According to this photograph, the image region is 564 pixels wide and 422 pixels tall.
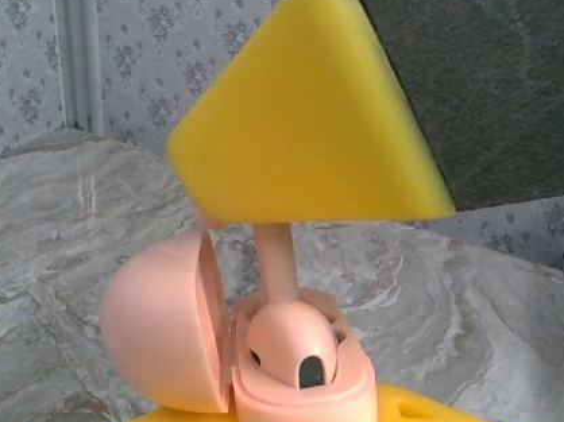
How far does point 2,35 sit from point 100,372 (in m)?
0.485

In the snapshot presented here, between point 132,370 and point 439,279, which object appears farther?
point 439,279

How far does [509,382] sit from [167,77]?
58.9cm

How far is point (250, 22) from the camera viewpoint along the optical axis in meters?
0.686

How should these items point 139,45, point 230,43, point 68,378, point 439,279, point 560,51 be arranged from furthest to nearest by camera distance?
1. point 139,45
2. point 230,43
3. point 439,279
4. point 68,378
5. point 560,51

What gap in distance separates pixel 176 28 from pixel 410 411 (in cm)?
72.5

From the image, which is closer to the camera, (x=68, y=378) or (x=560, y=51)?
(x=560, y=51)

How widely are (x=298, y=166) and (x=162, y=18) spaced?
0.737 meters

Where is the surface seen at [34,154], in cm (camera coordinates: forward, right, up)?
(69.1, -32.2, 7.4)

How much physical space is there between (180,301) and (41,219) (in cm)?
55.1

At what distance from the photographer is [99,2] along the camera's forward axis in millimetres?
755

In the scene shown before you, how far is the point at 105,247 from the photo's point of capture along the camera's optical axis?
53.8 cm

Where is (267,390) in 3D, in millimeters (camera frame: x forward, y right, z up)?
(73, -2, -25)

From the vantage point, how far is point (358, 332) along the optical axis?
478mm

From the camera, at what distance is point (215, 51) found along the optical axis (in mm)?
722

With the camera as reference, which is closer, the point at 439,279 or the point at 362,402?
the point at 362,402

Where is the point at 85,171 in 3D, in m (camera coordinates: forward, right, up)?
(0.666, -0.246, 0.049)

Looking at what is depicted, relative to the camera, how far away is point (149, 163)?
70.8cm

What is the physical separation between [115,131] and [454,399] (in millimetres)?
648

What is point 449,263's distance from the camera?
0.596 metres

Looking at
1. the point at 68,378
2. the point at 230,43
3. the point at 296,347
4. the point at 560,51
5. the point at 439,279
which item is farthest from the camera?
the point at 230,43

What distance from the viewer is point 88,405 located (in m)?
0.377

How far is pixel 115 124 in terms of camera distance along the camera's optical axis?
840 mm
